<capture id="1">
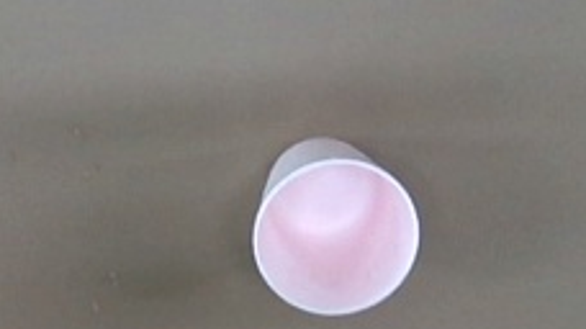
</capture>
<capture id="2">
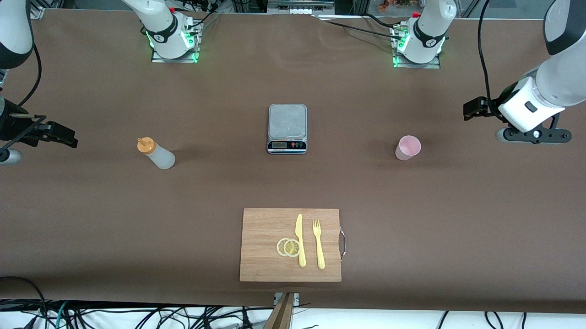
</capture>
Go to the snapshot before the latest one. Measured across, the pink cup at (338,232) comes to 84 mm.
